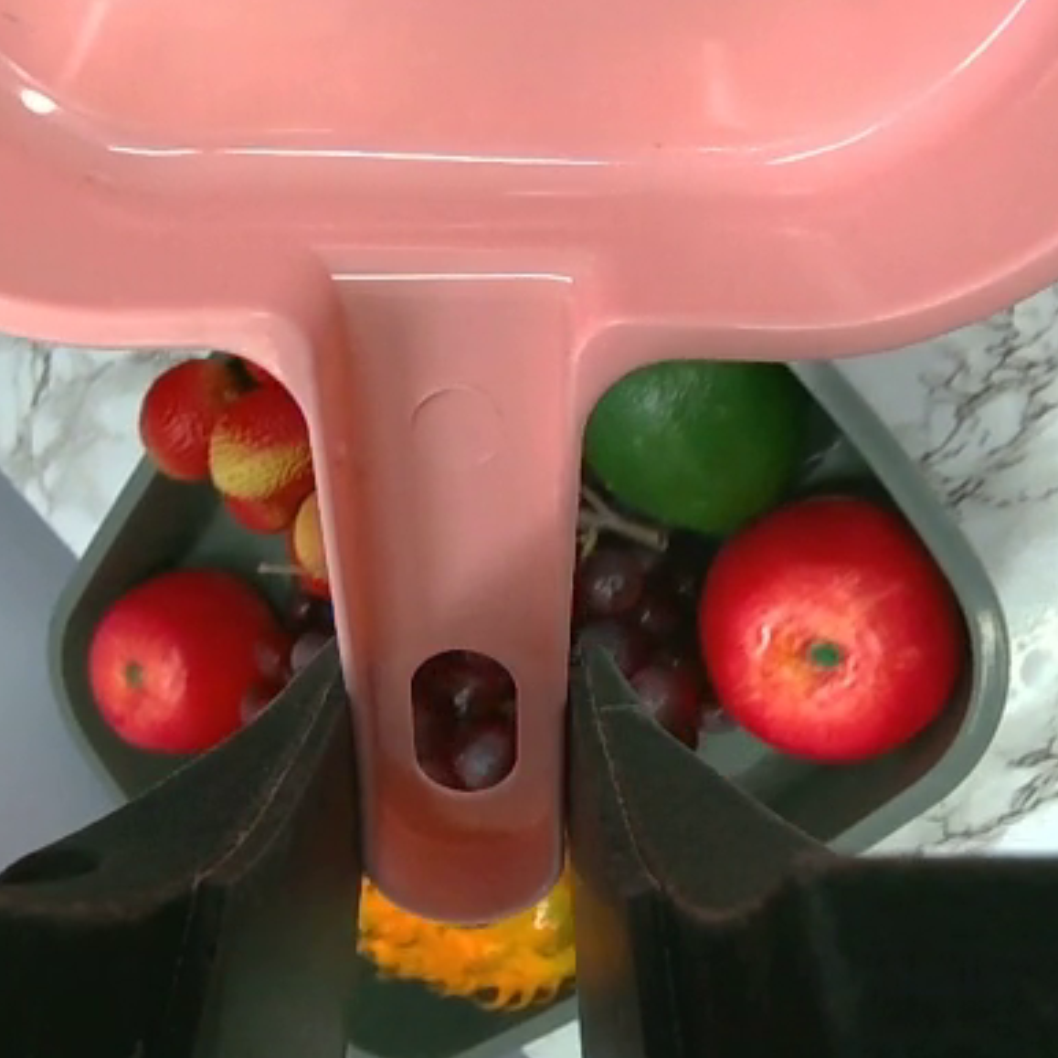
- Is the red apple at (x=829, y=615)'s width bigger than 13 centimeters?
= No.
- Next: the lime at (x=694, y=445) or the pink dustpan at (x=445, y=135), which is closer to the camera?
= pink dustpan
